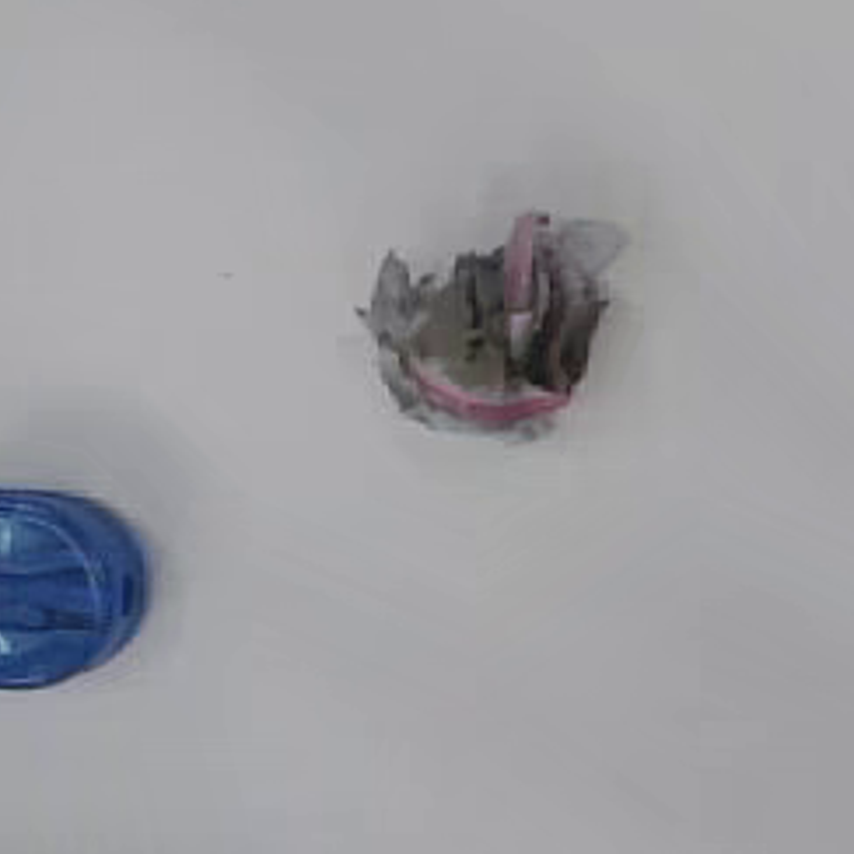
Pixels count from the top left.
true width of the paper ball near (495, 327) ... 39 millimetres
